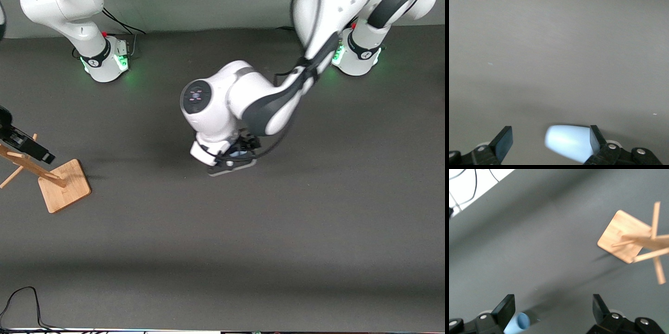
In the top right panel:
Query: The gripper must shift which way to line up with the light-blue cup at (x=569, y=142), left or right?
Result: right
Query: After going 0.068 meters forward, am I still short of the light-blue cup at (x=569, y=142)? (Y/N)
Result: Y
